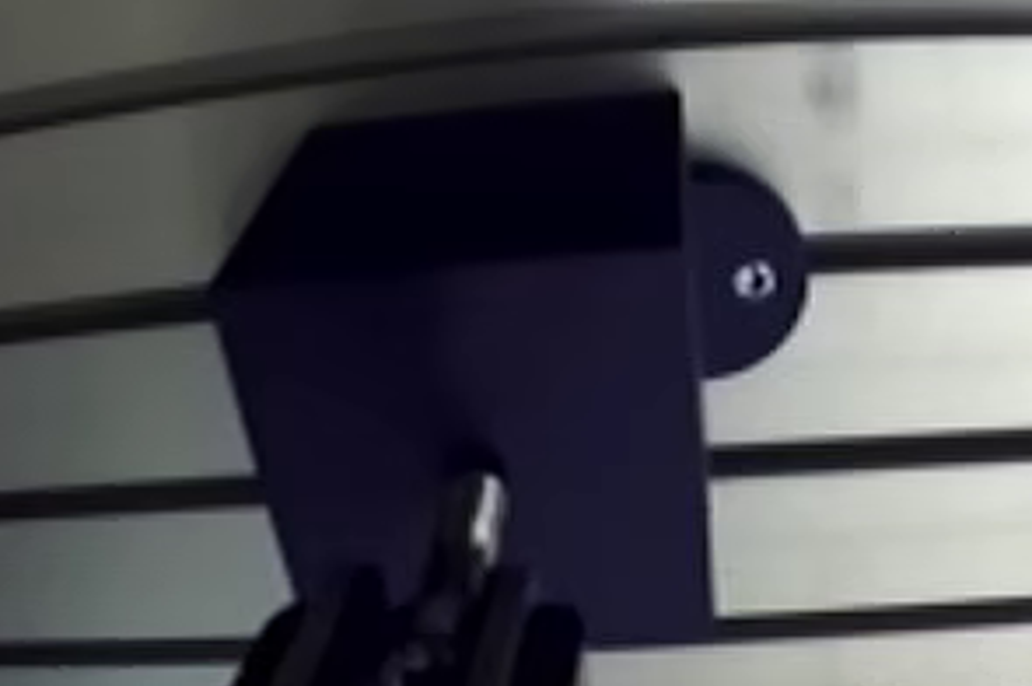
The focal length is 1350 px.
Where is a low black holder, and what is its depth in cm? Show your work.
Position in the image: (502, 274)
Opposite edges: (215, 286), (699, 382)
Size in the image = sqrt((699 - 215)^2 + (382 - 286)^2) = 493 px
True size ≈ 7.6 cm
Depth = focal length * true size / size in the image = 1350 * 7.6 / 493 = 20.8 cm
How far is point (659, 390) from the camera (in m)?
0.206
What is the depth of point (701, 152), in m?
0.257
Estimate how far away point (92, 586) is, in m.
0.323
